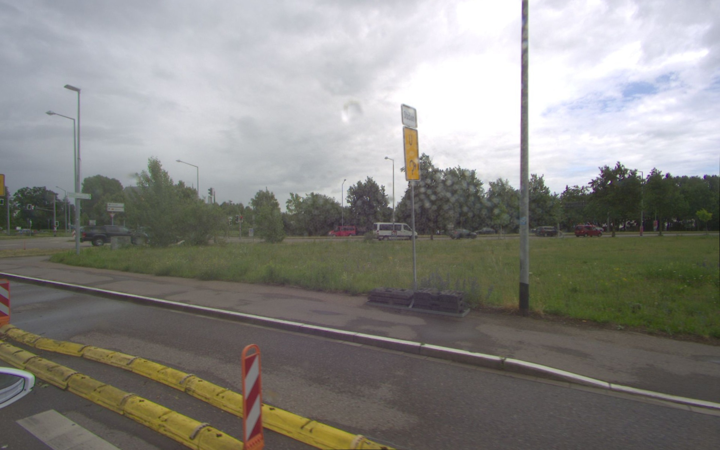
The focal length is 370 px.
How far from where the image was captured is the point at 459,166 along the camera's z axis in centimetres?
7380

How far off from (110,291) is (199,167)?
1801 inches

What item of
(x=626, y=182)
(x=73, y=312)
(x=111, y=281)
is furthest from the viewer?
(x=626, y=182)

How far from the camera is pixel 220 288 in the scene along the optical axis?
29.6ft

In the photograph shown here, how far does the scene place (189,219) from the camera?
25420 mm

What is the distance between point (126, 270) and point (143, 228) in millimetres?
13048

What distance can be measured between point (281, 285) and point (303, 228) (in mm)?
63857

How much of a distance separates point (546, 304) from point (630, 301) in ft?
5.23

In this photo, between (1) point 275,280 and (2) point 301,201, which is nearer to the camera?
(1) point 275,280

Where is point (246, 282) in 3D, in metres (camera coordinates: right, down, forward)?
(-3.02, 1.29, 9.80)

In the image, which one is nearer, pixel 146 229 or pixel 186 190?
pixel 146 229

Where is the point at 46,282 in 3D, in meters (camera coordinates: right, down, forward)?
(-9.29, 1.45, 10.89)

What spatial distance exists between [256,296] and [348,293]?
200 cm

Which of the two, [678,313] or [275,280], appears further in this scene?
[275,280]

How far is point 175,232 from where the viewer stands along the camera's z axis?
2555 cm

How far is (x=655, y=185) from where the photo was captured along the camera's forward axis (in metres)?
56.3

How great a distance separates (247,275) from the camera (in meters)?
10.3

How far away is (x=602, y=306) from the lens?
21.2 ft

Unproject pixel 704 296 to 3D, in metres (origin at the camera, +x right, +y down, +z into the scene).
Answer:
(7.05, 1.27, 7.54)

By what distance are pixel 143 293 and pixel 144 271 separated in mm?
4246

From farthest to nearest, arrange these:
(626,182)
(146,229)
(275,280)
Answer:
(626,182), (146,229), (275,280)

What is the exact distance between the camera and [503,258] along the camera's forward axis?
18.6 meters

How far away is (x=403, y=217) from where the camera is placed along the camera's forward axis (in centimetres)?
7369
